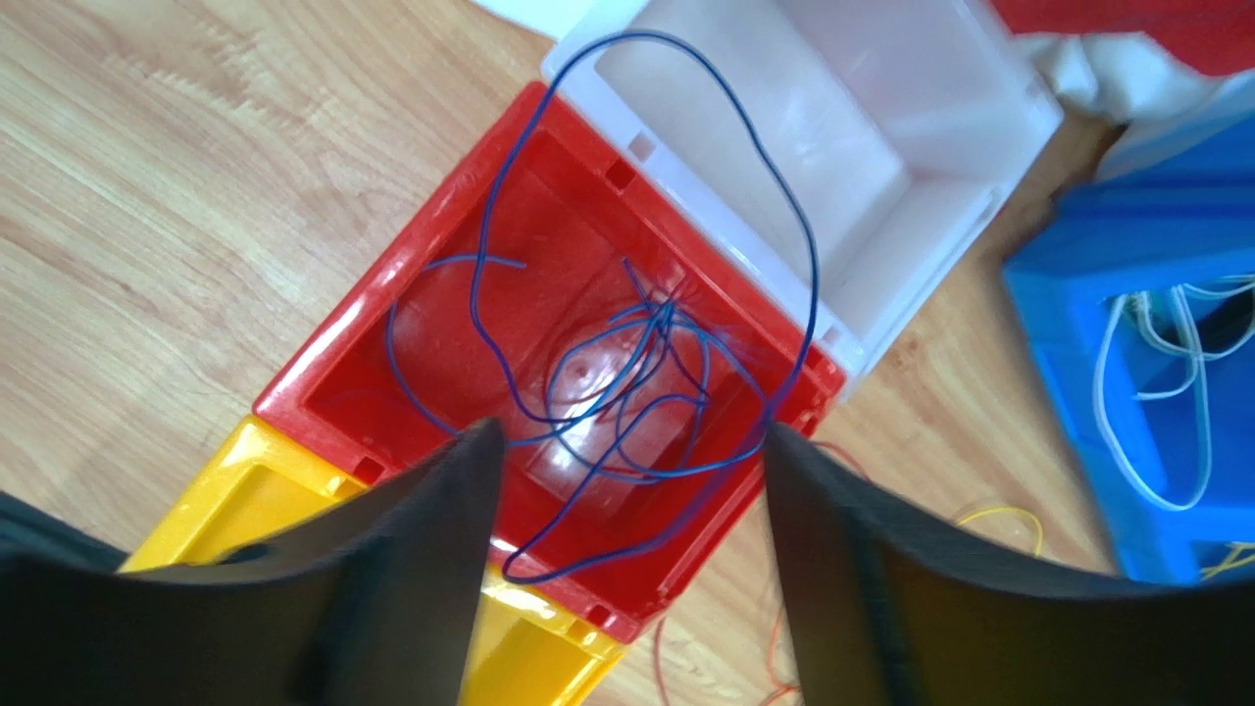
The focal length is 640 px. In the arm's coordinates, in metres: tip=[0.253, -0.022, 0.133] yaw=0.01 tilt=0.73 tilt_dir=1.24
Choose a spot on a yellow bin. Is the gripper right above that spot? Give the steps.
Yellow bin: at (542, 655)
Where the gripper would land: (549, 347)
Offset right in the image ~ -0.007 m
Offset up in the image ~ -0.133 m
Image right, in the arm's axes = (cos(yaw), sin(yaw)) = (cos(0.01), sin(0.01)) = (1.000, 0.010)
Image up, in the arm's axes = (-sin(yaw), cos(yaw)) = (-0.010, 1.000)
Move = offset right * image right + offset up * image up = -0.007 * (1.000, 0.010) + (-0.133) * (-0.010, 1.000) = (-0.006, -0.133) m
Target = tip + move = (0.253, -0.022) + (-0.006, -0.133) = (0.247, -0.155) m
Length of the move = sqrt((-0.006)**2 + (-0.133)**2) = 0.133 m
Lined up (within 0.02 m)? 0.133 >= 0.02, so no
